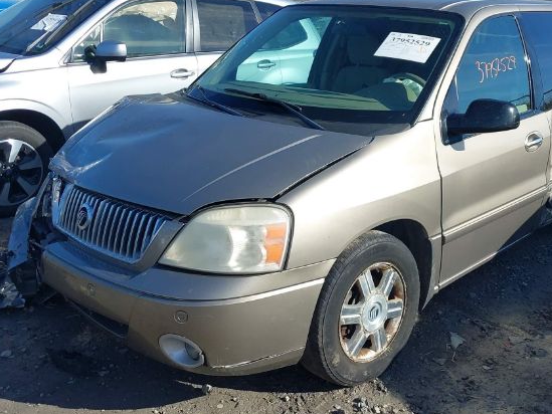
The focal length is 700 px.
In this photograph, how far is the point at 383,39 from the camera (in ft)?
13.4

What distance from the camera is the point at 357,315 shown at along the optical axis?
11.0 feet

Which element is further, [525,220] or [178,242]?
[525,220]

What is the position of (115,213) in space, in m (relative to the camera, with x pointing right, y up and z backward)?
(-0.71, -0.03, -3.20)

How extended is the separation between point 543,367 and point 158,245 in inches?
88.2

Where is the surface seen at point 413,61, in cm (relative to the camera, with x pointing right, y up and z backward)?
(77, 81, -387)

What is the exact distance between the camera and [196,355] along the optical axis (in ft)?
9.98

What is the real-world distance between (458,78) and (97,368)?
8.09 feet

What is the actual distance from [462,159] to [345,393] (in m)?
1.37

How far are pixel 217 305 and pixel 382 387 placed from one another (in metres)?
1.17

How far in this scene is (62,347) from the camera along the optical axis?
12.8 ft

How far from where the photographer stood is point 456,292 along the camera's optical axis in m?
4.66

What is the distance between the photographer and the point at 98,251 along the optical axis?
3235mm

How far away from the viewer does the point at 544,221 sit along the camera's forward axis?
15.7ft

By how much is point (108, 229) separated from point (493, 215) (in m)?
2.21

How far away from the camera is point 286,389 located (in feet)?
11.7

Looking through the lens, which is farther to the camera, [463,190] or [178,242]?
[463,190]

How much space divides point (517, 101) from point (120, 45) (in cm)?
316

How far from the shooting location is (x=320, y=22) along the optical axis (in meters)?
4.57

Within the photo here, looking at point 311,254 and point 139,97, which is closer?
point 311,254

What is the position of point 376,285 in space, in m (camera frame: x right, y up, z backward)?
(0.49, -0.39, -3.45)

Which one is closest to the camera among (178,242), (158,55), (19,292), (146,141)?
(178,242)

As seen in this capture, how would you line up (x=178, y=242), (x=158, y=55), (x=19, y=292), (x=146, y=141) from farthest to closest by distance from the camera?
(x=158, y=55), (x=19, y=292), (x=146, y=141), (x=178, y=242)
